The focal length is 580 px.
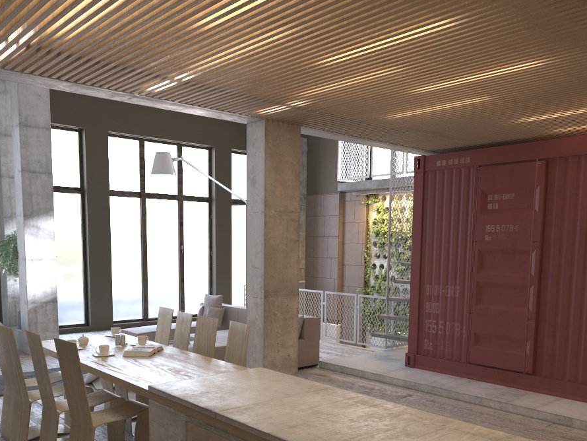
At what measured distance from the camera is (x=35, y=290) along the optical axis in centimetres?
969

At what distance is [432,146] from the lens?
8169 mm

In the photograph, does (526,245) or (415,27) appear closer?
(415,27)

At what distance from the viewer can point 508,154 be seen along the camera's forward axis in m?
7.56

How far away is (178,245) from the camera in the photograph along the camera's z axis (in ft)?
46.0

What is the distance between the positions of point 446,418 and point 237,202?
40.2 feet

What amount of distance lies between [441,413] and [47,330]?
22.5 feet

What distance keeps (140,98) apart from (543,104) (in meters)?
3.82

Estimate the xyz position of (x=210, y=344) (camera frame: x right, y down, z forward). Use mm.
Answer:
(-824, 1218, 5587)

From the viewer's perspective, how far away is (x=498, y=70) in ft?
15.4

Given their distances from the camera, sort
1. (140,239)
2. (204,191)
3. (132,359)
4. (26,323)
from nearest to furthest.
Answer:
(132,359)
(26,323)
(140,239)
(204,191)

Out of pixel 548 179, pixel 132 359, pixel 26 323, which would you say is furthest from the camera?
pixel 26 323

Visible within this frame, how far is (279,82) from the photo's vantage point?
516 cm

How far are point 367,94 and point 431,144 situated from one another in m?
2.82

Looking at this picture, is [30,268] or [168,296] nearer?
[30,268]

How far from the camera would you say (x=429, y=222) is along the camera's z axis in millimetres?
8417

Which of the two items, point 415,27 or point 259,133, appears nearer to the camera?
point 415,27

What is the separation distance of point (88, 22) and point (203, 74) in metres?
1.16

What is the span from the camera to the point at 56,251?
477 inches

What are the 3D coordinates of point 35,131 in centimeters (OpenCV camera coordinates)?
(-424, -143, 988)

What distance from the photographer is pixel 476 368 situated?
7657 mm

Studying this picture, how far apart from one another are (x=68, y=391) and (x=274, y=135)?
3549mm

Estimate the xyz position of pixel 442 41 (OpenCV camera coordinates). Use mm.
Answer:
(996, -1174, 4112)
